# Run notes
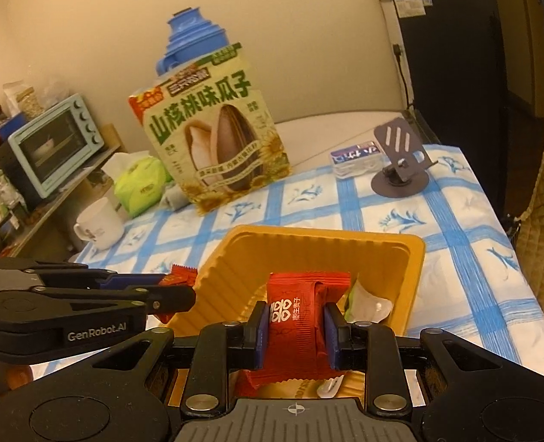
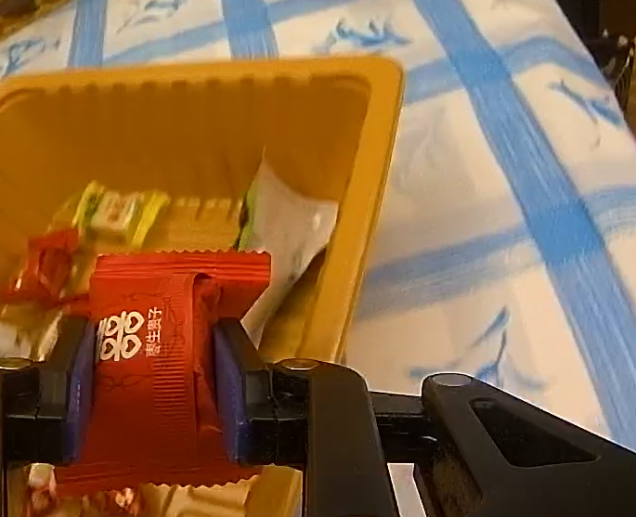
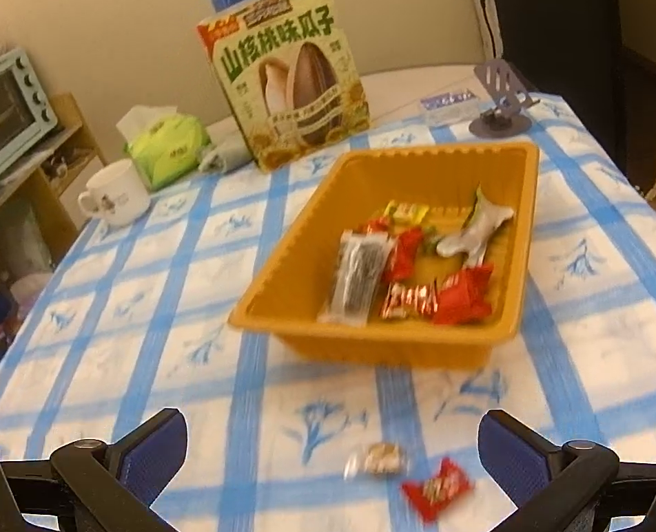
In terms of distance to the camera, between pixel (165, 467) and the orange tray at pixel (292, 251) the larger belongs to the orange tray at pixel (292, 251).
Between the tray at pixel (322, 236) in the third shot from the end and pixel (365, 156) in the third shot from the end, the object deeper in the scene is pixel (365, 156) in the third shot from the end.
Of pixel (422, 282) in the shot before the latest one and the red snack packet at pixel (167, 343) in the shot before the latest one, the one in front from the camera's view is the red snack packet at pixel (167, 343) in the shot before the latest one.
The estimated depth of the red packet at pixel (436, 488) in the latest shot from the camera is 11 inches.
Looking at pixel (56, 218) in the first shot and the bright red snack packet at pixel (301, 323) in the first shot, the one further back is pixel (56, 218) in the first shot.
